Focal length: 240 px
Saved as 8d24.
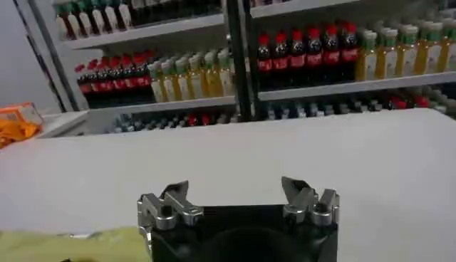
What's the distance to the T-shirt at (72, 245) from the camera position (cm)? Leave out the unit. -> 32.5
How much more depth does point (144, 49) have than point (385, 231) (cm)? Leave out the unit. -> 112.0
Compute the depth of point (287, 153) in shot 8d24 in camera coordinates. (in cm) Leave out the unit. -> 47.1
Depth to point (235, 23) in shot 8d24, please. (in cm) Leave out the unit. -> 91.9
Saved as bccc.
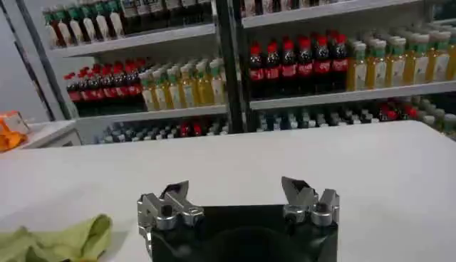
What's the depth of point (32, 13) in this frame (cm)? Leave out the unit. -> 174.5
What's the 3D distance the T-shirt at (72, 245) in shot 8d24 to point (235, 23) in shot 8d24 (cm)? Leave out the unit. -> 87.3
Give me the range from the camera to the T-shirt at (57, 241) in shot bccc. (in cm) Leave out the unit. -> 35.5
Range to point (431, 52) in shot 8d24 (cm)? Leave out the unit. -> 91.9
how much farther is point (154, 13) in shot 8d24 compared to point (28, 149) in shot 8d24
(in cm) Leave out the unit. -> 38.3
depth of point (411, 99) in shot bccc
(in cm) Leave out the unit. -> 114.9
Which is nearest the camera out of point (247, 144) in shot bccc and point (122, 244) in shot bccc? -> point (122, 244) in shot bccc
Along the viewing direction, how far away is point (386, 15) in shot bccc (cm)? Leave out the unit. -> 115.5
